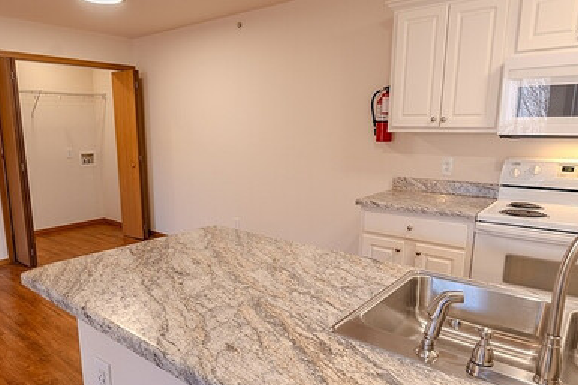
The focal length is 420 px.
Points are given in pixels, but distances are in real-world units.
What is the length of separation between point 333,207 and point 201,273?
2338 millimetres

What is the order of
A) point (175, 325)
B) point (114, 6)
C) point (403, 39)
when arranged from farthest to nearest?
1. point (114, 6)
2. point (403, 39)
3. point (175, 325)

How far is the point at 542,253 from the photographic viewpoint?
7.28 ft

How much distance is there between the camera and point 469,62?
8.62 ft

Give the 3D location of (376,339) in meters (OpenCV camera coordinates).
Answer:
(0.20, 0.33, 0.96)

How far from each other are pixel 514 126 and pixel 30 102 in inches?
207

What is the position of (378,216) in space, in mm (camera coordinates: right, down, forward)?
(566, 163, 2784)

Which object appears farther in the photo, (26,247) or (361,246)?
(26,247)

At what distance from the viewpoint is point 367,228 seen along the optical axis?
2.84 metres

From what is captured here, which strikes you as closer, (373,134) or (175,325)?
(175,325)

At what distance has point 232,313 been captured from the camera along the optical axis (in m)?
1.05

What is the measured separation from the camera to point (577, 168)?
2568mm

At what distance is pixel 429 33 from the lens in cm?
273

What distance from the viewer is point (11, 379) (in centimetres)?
223

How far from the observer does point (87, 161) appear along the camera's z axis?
18.9 ft

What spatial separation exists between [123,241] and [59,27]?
8.08 ft

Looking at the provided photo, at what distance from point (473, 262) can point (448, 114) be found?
0.93 meters

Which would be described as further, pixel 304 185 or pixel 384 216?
pixel 304 185

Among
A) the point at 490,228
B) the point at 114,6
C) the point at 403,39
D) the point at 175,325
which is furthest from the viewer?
the point at 114,6

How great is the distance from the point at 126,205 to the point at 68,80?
1.86 metres

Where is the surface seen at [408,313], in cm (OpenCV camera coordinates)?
(36, 38, 131)

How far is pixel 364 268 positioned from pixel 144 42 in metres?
4.47

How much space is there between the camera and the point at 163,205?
505 cm
